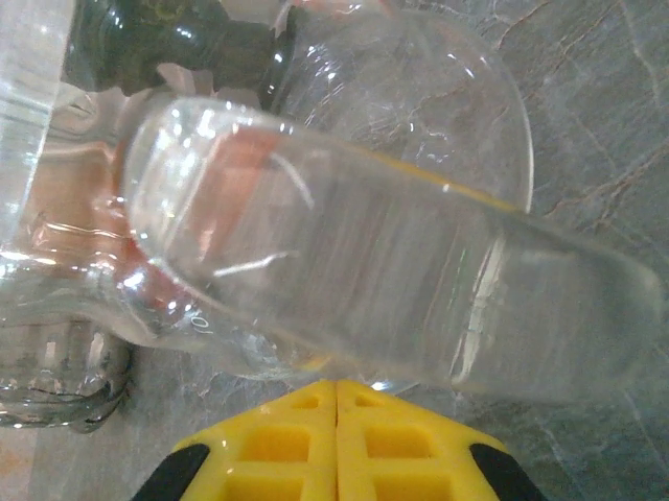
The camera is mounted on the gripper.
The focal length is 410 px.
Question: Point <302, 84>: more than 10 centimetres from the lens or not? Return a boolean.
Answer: true

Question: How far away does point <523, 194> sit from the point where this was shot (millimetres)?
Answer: 97 millimetres

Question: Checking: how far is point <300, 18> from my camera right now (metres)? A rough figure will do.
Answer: 0.19 metres

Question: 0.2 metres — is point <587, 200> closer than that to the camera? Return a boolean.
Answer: true

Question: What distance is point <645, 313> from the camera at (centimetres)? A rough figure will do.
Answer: 8 centimetres

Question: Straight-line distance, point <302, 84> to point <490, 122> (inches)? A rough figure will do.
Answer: 4 inches

